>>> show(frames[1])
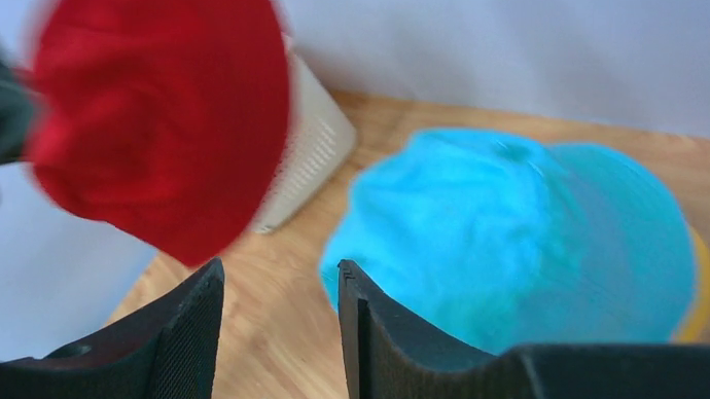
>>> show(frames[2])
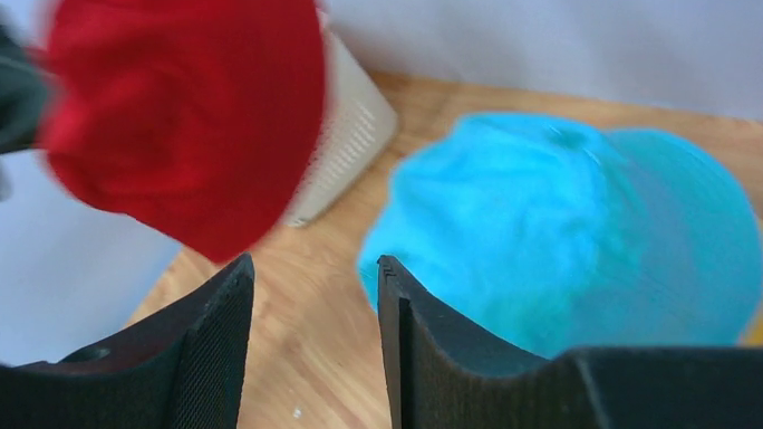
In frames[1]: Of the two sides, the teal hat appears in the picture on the right.
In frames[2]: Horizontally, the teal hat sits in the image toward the right.
